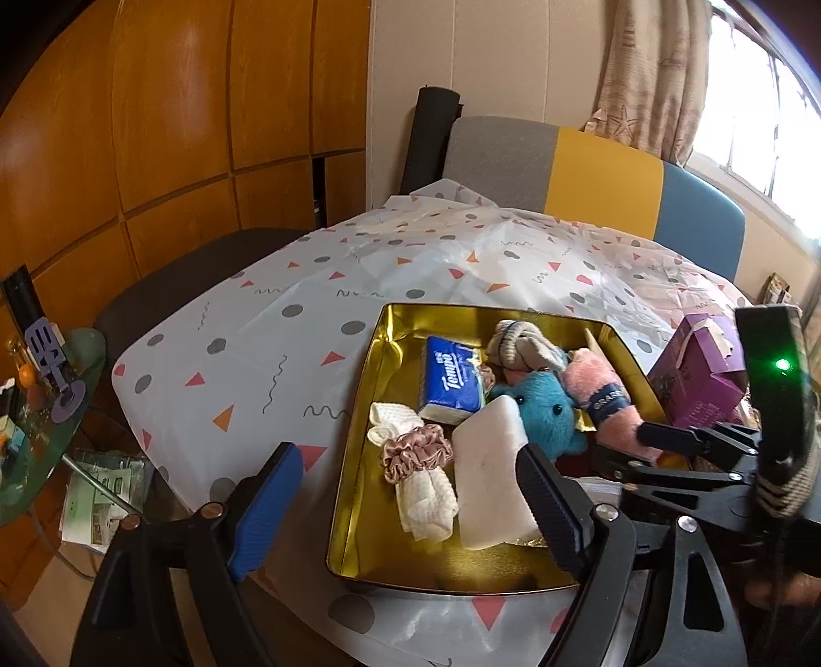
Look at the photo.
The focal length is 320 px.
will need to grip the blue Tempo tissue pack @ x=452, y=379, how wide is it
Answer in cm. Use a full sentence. To grasp the blue Tempo tissue pack @ x=452, y=379, the gripper must open about 4.8 centimeters.
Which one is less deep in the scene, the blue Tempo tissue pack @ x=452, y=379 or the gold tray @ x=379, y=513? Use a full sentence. Between the blue Tempo tissue pack @ x=452, y=379 and the gold tray @ x=379, y=513, the one more in the foreground is the gold tray.
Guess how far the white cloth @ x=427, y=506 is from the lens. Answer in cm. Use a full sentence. Relative to the camera, the white cloth @ x=427, y=506 sits at a depth of 19.4 centimeters.
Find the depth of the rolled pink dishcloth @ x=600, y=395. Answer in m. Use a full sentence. In this image, the depth of the rolled pink dishcloth @ x=600, y=395 is roughly 0.224 meters.
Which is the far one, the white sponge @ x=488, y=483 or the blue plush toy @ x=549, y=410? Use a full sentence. Checking the white sponge @ x=488, y=483 against the blue plush toy @ x=549, y=410, the farther from the camera turns out to be the blue plush toy.
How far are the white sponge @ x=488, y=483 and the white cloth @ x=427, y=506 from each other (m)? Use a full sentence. The white sponge @ x=488, y=483 and the white cloth @ x=427, y=506 are 0.044 meters apart.
